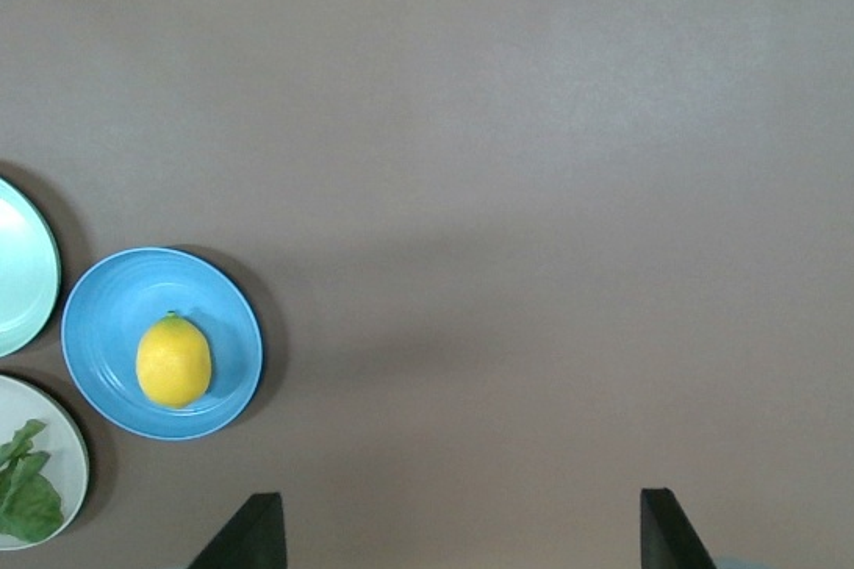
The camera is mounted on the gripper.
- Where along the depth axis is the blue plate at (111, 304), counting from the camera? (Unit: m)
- Around 0.599 m
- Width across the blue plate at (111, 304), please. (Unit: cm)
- Around 20.0 cm
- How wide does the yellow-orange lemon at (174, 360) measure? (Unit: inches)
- Around 3.1 in
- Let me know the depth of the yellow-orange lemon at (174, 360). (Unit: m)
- Around 0.559 m
